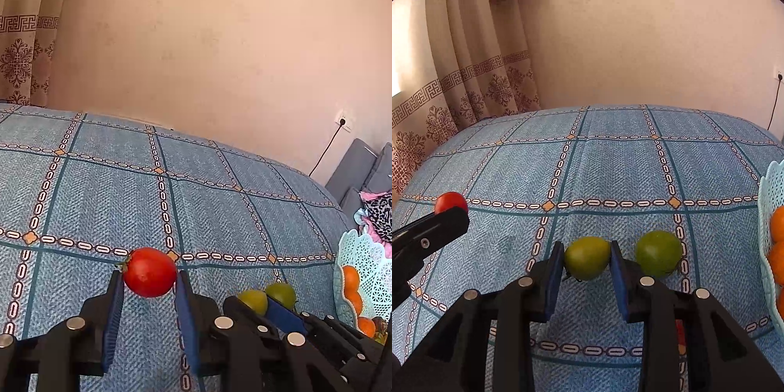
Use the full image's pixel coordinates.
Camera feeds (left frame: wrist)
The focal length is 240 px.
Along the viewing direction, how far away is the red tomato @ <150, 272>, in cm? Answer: Roughly 10.8 cm.
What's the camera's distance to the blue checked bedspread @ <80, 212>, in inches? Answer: That's 7.9 in.
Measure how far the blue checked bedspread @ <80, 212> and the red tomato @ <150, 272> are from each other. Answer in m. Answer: It's about 0.127 m.
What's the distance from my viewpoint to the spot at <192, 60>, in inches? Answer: Close to 35.9 in.
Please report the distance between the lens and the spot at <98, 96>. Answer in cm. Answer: It's 92.0 cm away.
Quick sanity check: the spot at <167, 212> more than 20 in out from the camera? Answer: Nope.
